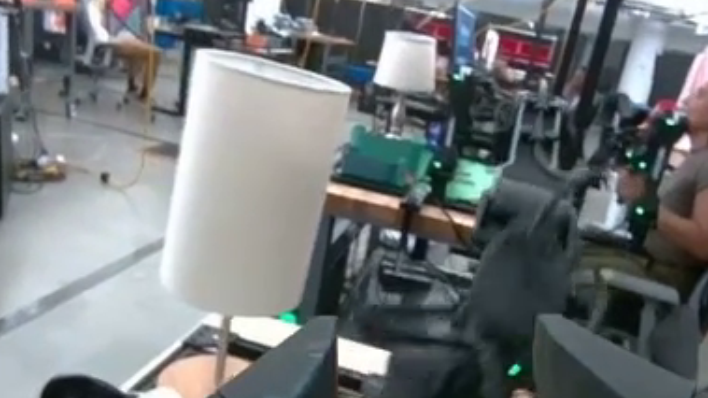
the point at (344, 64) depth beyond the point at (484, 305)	5.0 m
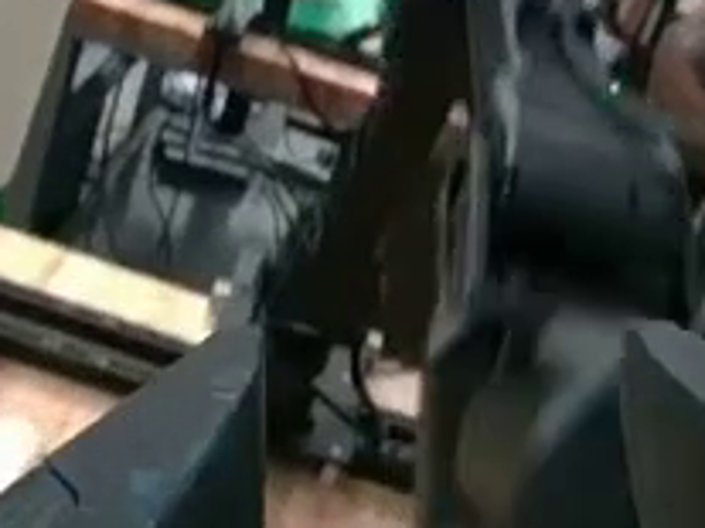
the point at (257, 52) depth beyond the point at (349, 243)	1.1 m
